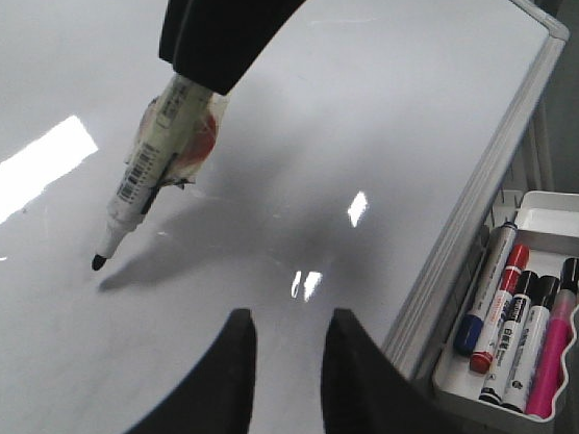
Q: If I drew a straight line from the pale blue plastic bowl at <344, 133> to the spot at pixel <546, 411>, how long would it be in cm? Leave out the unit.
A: no pale blue plastic bowl in this image
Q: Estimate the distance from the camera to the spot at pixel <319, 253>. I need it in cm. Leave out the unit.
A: 26.6
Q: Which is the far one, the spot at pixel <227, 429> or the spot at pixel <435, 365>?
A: spot at pixel <435, 365>
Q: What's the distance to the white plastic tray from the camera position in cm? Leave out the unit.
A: 49.8
